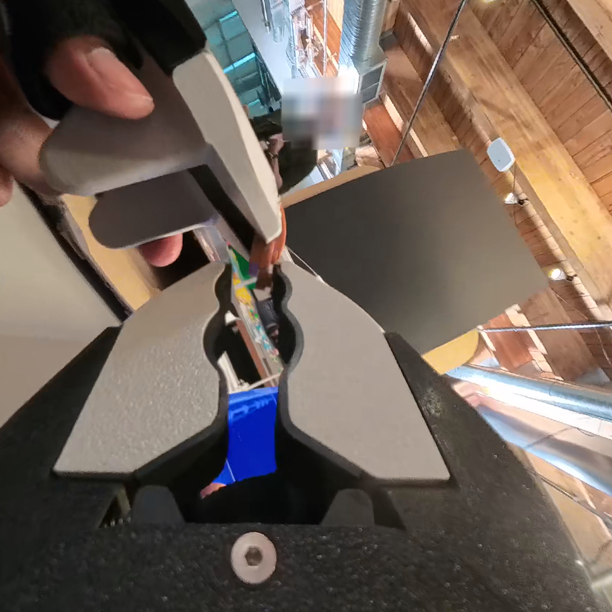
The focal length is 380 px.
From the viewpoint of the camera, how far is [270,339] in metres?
2.32

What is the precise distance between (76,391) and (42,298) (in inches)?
8.26

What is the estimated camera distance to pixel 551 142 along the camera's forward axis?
3406 millimetres

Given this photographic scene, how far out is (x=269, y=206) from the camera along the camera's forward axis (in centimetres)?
11.6

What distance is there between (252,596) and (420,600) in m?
0.02

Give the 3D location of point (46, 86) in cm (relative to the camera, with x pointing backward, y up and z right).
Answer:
(-9.7, 6.3, -7.4)

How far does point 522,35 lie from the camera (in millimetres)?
3193

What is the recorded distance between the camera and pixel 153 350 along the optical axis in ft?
0.28

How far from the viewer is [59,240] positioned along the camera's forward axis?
0.28 meters

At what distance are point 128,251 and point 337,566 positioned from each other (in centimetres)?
41.9

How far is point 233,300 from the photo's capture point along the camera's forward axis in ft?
5.57

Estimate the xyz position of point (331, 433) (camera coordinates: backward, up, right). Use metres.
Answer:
(-0.073, -0.023, 0.004)

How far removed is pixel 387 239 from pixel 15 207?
1.638 ft

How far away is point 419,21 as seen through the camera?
3.56 meters

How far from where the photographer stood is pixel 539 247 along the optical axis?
14.289ft

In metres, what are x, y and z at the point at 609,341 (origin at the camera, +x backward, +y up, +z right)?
(-4.067, -0.317, 2.769)

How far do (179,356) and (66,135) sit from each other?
7.5 centimetres
